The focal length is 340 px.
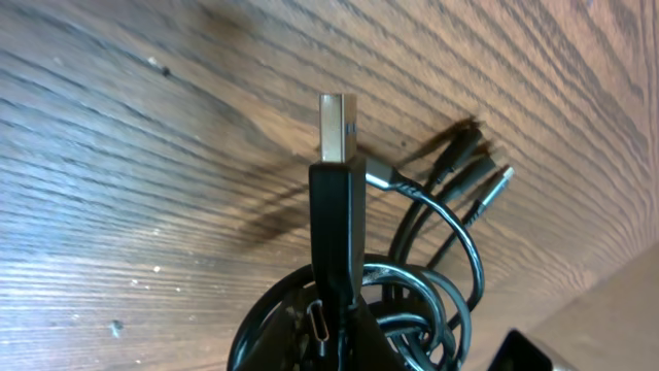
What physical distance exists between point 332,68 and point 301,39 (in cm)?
1.5

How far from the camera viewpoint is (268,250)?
0.522 feet

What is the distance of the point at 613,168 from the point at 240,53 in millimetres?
318

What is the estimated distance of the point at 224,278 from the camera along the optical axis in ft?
0.528

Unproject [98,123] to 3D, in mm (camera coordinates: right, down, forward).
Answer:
(-63, -17, 89)

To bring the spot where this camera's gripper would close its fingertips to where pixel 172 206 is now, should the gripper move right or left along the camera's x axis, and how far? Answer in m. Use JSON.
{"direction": "left", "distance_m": 0.055}

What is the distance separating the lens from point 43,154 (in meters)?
0.089

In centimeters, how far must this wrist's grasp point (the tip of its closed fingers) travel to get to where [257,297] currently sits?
10.1

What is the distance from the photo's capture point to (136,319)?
15.5 cm

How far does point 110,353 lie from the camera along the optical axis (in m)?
0.165

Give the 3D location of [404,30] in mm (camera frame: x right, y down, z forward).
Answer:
(24, -51, 109)

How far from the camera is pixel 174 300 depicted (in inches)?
6.14

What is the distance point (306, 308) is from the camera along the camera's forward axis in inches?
3.31

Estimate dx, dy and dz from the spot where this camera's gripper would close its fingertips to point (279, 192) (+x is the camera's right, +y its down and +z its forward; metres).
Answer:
(-0.020, -0.031, 0.040)

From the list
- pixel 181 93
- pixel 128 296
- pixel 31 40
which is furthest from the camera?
pixel 128 296

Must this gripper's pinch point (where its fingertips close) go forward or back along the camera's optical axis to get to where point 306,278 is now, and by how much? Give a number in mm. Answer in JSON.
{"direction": "forward", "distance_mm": 30}

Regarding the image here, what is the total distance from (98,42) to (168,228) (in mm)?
69

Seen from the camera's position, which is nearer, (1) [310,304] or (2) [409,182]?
(1) [310,304]

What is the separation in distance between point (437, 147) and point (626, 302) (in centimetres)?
81.0

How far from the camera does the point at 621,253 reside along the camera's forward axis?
1.897 ft

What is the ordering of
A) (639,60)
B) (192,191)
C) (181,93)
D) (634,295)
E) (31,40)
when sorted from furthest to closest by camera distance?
(634,295), (639,60), (192,191), (181,93), (31,40)

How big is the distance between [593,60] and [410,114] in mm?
105

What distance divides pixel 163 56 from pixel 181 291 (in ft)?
0.360

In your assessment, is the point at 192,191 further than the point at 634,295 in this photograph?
No

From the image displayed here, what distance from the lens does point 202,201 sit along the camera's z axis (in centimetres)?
12.3

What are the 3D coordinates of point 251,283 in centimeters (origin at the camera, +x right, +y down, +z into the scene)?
(-4.1, 5.0, 17.3)
